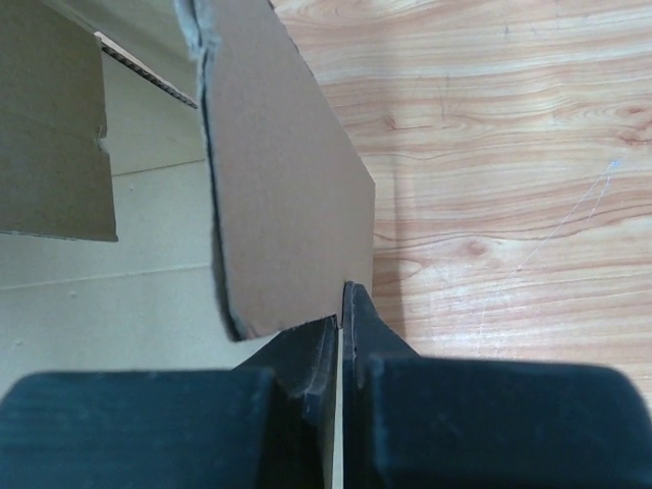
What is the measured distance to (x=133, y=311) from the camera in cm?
27.4

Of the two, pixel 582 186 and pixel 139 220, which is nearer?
pixel 582 186

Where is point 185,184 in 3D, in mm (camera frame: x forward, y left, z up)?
(265, 84, 36)

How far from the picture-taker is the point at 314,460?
0.061 metres

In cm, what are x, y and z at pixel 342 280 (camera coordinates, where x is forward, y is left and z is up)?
(13.7, -0.5, -1.1)

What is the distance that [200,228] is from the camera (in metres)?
0.264

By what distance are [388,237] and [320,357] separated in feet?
0.543

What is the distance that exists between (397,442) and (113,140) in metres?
0.288

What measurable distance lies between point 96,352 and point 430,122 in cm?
24.8

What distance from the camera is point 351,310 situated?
0.372 ft

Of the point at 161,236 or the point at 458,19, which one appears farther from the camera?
the point at 161,236

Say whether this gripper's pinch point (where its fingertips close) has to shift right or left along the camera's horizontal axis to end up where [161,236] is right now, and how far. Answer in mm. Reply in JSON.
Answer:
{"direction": "left", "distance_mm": 99}

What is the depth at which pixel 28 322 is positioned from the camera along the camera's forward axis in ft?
0.947

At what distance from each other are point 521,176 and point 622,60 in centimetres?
7.7

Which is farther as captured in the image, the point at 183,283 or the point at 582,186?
the point at 183,283

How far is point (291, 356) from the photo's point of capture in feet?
0.279

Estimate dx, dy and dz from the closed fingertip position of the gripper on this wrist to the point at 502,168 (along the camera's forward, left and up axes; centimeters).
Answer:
(8.2, -9.7, 5.8)

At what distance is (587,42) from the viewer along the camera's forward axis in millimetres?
221

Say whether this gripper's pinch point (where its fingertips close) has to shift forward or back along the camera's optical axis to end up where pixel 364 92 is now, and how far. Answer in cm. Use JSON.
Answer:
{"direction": "forward", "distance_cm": 9.4}

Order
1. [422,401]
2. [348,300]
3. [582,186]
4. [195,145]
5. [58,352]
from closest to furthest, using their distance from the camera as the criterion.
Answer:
[422,401]
[348,300]
[582,186]
[195,145]
[58,352]

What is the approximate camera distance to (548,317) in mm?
230

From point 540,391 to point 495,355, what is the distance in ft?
0.732

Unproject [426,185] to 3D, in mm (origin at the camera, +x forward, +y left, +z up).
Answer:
(239, -56, 32)

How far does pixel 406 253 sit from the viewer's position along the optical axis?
243 millimetres

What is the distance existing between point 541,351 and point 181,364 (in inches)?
8.21

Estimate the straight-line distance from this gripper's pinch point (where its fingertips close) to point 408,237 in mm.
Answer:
106

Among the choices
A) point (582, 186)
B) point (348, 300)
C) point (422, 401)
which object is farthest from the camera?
point (582, 186)
